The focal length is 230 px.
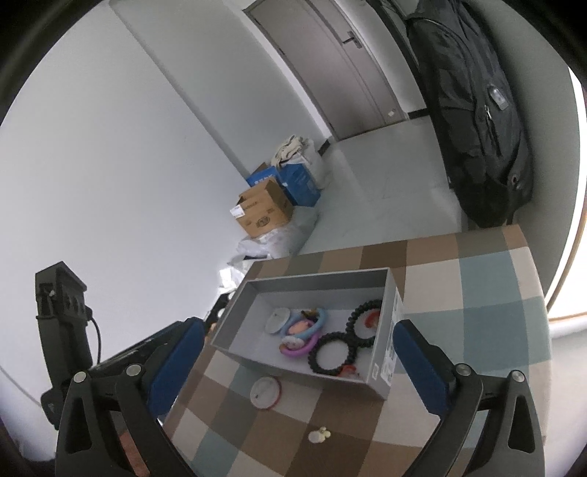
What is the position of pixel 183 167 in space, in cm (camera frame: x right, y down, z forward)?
(-62.2, -47.3, 103.1)

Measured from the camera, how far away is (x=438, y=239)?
23.8 cm

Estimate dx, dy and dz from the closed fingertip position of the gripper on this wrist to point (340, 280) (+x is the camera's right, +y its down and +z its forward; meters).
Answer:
(0.038, -0.013, 0.082)

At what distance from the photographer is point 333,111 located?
2.053 meters

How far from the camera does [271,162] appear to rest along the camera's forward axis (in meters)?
1.448

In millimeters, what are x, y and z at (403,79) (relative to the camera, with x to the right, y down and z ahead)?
(973, -1664, 1483)

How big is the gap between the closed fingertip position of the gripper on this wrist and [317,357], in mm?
116

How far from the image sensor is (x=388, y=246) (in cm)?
28.1

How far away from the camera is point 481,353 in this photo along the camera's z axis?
0.128m

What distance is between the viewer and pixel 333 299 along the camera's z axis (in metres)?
0.240

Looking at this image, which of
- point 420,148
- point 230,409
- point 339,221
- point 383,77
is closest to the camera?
point 230,409

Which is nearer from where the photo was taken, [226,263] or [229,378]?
[229,378]

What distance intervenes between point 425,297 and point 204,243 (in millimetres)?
1123

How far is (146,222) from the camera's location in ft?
2.903

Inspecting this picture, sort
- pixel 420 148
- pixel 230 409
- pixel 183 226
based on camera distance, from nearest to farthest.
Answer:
1. pixel 230 409
2. pixel 183 226
3. pixel 420 148

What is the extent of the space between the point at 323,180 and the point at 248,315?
4.770 feet

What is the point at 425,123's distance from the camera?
1.546 meters

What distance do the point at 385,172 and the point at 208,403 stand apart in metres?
1.453

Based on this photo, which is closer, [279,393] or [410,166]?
[279,393]

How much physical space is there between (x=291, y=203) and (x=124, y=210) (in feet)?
2.931

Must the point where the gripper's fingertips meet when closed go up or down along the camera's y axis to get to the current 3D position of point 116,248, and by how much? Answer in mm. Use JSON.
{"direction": "up", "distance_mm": 68}

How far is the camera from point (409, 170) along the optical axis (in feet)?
3.861

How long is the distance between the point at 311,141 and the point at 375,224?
910mm

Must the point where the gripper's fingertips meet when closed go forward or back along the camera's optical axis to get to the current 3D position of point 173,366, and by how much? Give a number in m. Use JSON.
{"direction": "back", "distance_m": 0.058}

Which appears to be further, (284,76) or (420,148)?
(284,76)

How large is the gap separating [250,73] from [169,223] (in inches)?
59.31

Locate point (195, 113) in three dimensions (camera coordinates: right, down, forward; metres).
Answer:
(-0.650, -0.887, 1.098)
